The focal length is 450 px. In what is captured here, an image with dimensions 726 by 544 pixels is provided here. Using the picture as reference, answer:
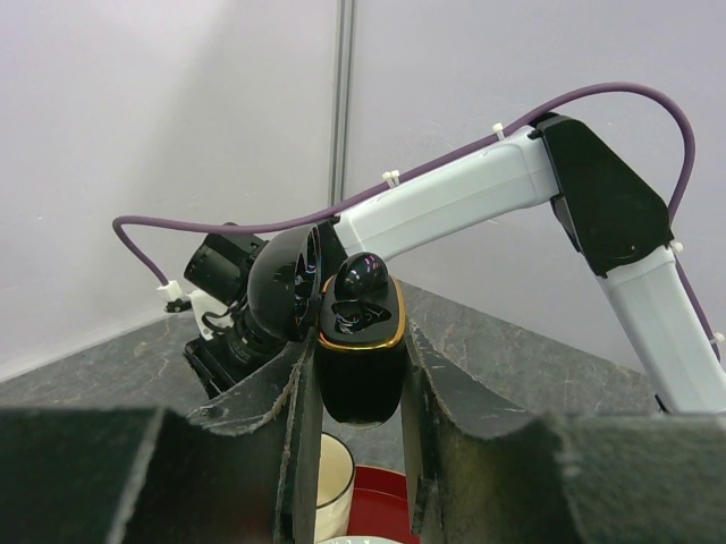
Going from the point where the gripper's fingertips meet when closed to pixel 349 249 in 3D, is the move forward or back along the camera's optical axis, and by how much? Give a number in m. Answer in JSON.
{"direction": "forward", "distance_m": 0.230}

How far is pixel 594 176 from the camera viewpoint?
321 mm

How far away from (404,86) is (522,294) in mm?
462

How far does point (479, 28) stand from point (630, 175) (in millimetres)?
557

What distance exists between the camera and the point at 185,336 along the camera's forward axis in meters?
0.702

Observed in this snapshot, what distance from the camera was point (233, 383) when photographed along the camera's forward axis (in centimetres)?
45.3

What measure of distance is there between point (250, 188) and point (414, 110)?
354mm

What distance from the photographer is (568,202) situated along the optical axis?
330mm

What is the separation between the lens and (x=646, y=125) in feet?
2.163

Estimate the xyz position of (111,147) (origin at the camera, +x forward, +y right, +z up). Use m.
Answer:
(0.627, -0.368, 0.180)

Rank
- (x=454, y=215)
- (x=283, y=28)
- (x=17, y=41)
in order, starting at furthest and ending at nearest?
(x=283, y=28)
(x=17, y=41)
(x=454, y=215)

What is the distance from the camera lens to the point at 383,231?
1.232 feet

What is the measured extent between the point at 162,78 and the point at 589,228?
2.051 ft

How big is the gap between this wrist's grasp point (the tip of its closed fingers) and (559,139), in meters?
0.245

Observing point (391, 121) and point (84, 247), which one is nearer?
point (84, 247)

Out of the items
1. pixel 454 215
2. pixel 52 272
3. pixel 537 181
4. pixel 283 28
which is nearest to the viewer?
pixel 537 181

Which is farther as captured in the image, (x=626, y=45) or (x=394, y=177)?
(x=626, y=45)

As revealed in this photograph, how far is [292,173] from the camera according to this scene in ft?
3.021

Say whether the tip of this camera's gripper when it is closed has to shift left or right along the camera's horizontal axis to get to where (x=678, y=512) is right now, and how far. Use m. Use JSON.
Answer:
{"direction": "right", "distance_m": 0.022}

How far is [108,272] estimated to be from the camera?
67.8 cm

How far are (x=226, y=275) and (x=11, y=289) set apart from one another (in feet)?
1.248

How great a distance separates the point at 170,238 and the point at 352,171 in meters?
0.427

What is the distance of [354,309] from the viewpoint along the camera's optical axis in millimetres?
120

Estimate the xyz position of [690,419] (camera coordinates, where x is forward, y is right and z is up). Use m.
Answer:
(0.034, 0.025, -0.011)

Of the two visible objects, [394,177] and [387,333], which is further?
[394,177]

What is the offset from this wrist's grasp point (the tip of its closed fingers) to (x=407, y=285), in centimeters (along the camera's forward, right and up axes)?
(78.7, 8.2, -0.5)

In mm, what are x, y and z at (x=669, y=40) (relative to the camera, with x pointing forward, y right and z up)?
(612, 418, 326)
